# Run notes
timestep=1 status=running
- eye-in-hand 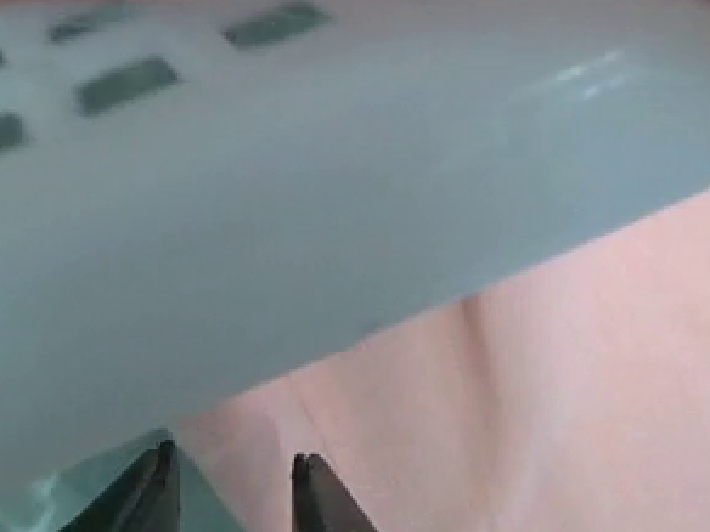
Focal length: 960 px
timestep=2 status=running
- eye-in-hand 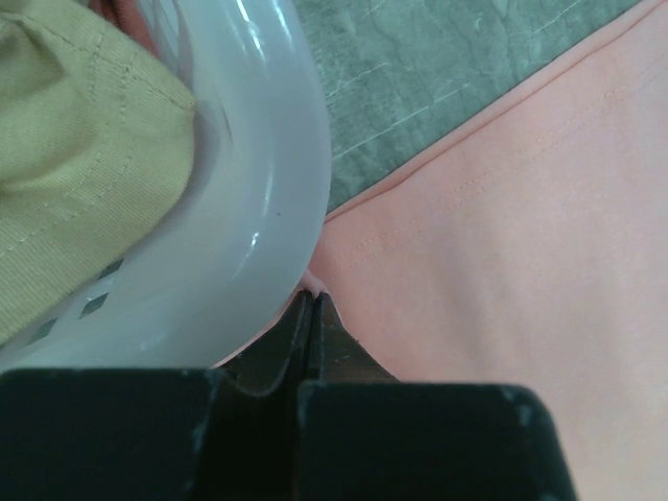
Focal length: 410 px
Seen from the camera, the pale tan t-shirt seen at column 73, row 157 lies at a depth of 3.6 in.
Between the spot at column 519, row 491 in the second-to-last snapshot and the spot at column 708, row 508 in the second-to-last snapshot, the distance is 2.0 in.
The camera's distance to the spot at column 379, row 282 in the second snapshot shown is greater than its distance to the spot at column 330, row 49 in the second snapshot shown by 1.2 in.
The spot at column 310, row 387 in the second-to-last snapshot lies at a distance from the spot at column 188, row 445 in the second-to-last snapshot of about 1.0 in.
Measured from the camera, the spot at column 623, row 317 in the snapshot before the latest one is 7.6 in away.
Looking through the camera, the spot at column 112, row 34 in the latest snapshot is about 3.0 in away.
